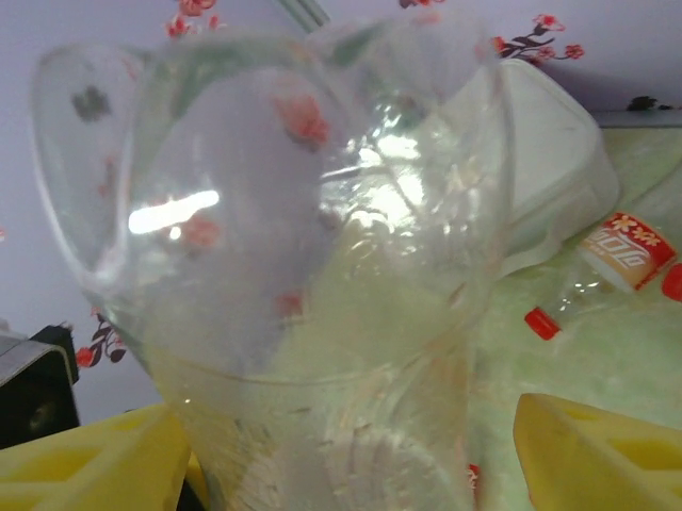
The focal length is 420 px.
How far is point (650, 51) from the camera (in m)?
0.410
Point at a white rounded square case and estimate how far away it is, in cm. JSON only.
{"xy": [554, 160], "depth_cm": 39.2}
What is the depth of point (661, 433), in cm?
7.2
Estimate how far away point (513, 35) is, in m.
0.484
